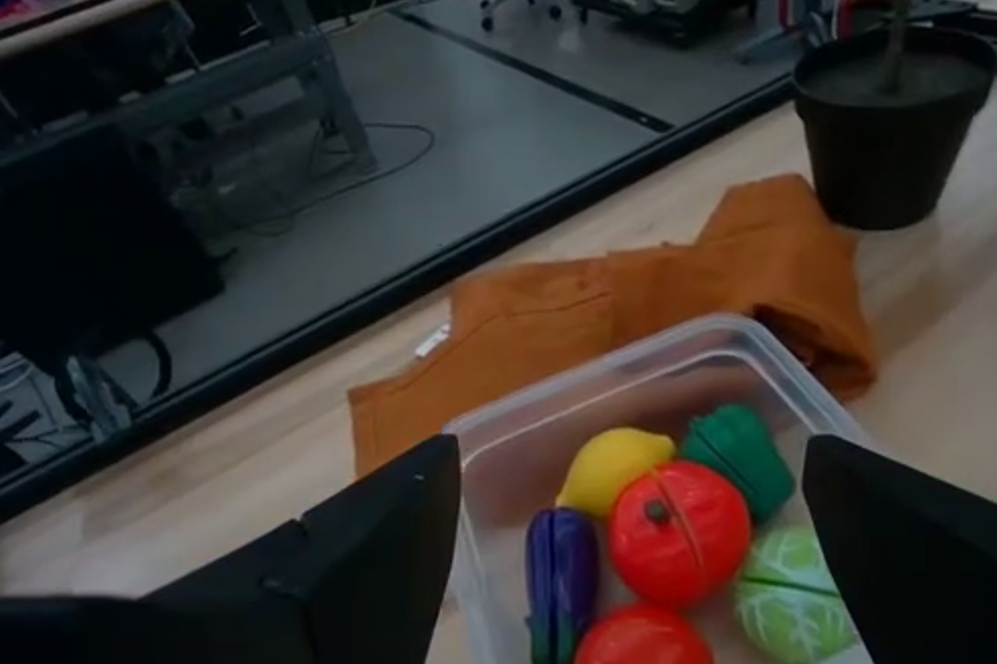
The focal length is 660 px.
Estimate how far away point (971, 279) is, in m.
0.397
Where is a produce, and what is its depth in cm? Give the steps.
Location: (681, 519)
Opposite edges: (620, 573), (739, 493)
Apparent size = √((739 − 620)² + (573 − 493)²) = 143 px
True size ≈ 5.8 cm
Depth = focal length × true size ÷ apparent size = 660 × 5.8 ÷ 143 = 26.8 cm
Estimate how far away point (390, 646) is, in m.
0.078
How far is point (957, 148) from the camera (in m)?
0.410
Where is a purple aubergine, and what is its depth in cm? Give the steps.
Location: (560, 533)
Opposite edges: (527, 595), (596, 595)
Apparent size = 596 − 527 = 69 px
True size ≈ 2.9 cm
Depth = focal length × true size ÷ apparent size = 660 × 2.9 ÷ 69 = 27.7 cm
